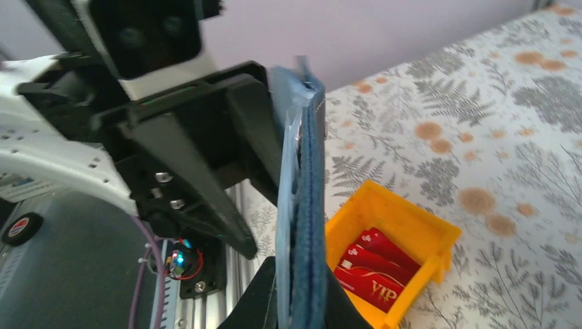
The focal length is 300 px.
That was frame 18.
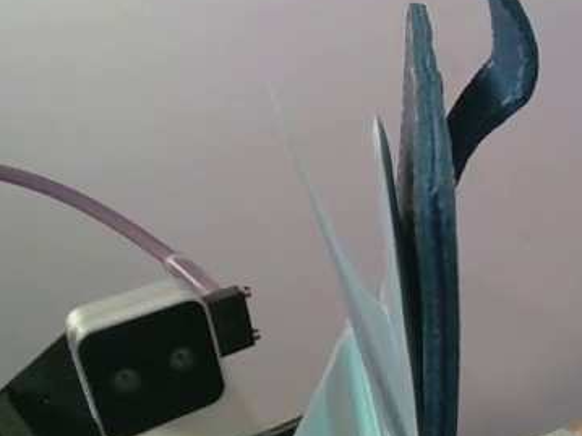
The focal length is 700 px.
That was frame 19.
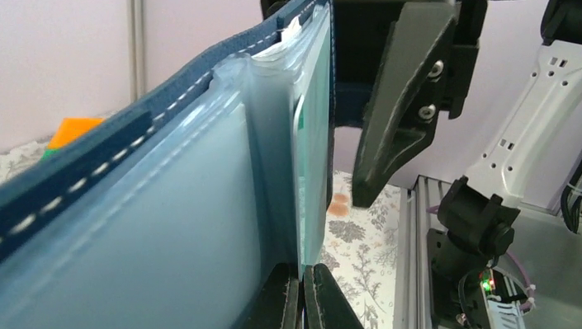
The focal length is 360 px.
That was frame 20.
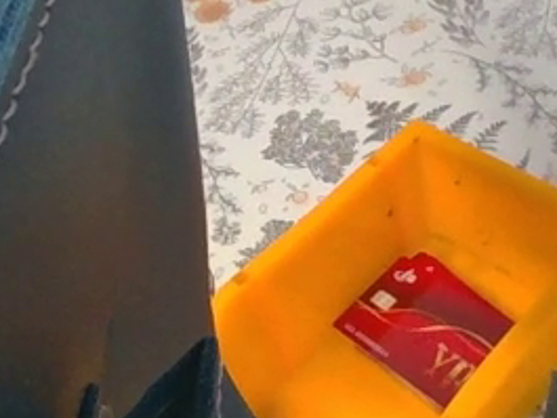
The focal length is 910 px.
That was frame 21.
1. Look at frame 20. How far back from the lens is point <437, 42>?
12.6 centimetres
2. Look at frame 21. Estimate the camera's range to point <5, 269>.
6.4 centimetres
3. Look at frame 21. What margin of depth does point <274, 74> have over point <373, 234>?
17.7 centimetres
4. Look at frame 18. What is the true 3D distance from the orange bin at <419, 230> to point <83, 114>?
34.5 centimetres
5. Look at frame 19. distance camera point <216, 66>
62.0 centimetres
